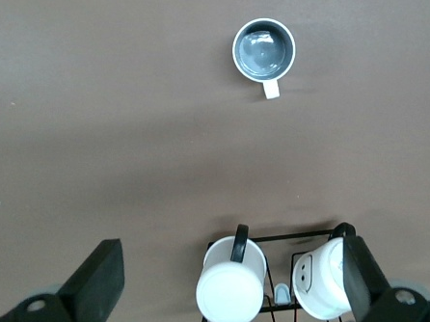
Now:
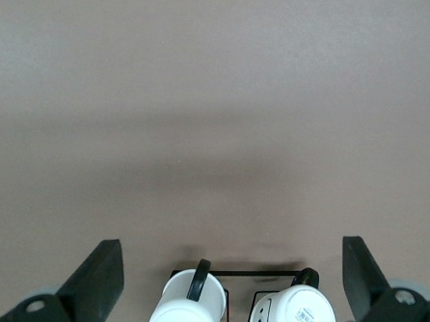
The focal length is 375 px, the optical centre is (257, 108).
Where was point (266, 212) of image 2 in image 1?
[295, 175]
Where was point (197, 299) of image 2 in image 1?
[240, 260]
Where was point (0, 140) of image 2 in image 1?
[25, 133]
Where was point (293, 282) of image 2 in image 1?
[330, 238]
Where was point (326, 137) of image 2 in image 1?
[346, 94]
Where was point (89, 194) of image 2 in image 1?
[118, 176]
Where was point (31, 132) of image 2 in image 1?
[54, 122]
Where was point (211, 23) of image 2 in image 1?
out of view
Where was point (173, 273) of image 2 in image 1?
[209, 244]
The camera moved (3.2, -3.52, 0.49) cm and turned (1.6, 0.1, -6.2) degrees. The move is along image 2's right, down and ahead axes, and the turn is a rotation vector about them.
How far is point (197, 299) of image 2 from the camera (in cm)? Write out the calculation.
Match in image 1: (240, 260)
Lens distortion: small
With the camera's turn undone = (240, 260) rotated by (-1.6, -0.1, 6.2) degrees = (222, 270)
Disparity in y = 270 - 299 = -29 px
Pixels from centre = 270 - 108 = 162 px
Depth = (focal length * move down - pixels from centre * move ahead) / disparity = (375 * (-3.52) - 162 * 0.49) / (-29) = (-1320 - 79.38) / (-29) = -1399.38 / (-29) = 48.3 cm
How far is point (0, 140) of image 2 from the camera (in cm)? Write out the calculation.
Match in image 1: (25, 133)
Lens distortion: small
With the camera's turn undone = (25, 133) rotated by (-1.6, -0.1, 6.2) degrees = (22, 118)
Disparity in x = 22 - 0 = 22 px
Pixels from centre = 22 - 257 = -235 px
Depth = (focal length * move right - pixels from centre * move ahead) / disparity = (375 * 3.2 - (-235) * 0.49) / 22 = (1200 - (-115.15)) / 22 = 1315.15 / 22 = 59.8 cm
